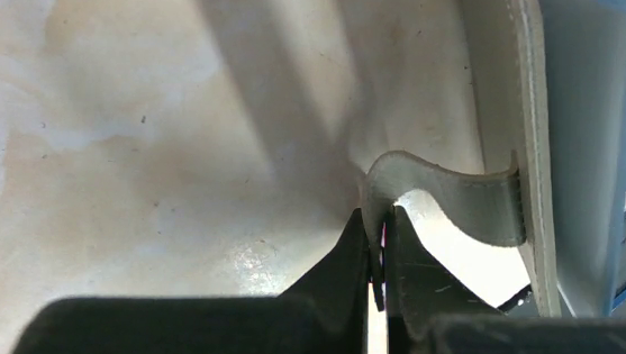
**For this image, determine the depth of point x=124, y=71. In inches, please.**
4.1

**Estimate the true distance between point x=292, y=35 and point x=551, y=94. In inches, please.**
2.4

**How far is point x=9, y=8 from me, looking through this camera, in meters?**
0.092

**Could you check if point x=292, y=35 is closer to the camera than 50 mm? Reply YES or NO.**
NO

